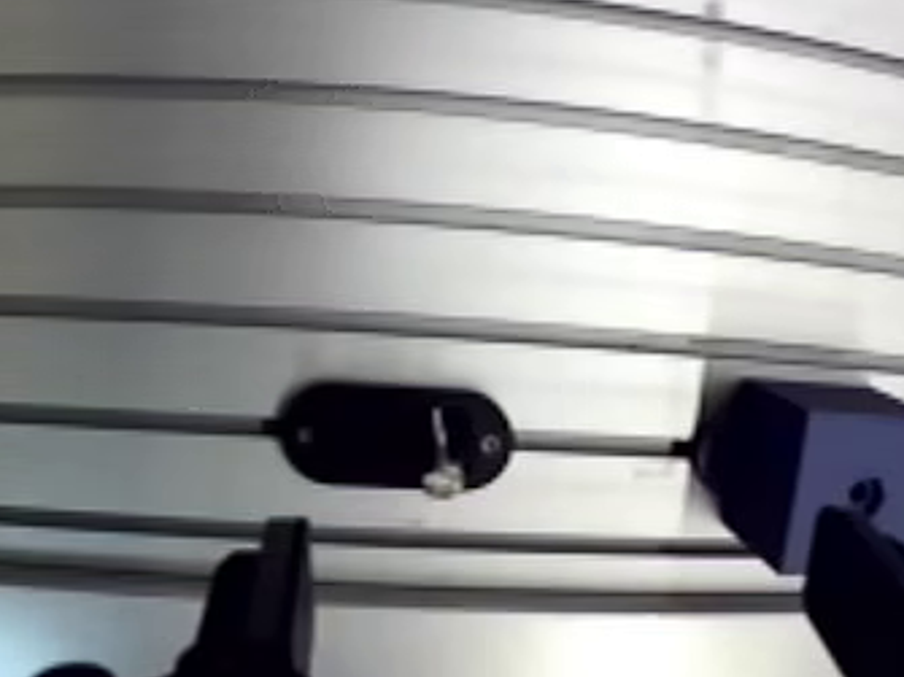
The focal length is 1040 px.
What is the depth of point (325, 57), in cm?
43.1
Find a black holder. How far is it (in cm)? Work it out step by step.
Position in the image: (352, 432)
Edges: (265, 428), (515, 447)
Apparent size = sqrt((515 - 265)^2 + (447 - 428)^2) = 251 px
Actual size ≈ 11.4 cm
Depth = focal length * actual size / apparent size = 1040 * 11.4 / 251 = 47.2 cm
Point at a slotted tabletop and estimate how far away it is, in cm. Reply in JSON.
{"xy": [325, 149], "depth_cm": 44.0}
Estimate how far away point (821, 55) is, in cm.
44.9
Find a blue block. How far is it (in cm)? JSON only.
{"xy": [818, 473], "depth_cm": 41.7}
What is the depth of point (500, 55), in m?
0.43
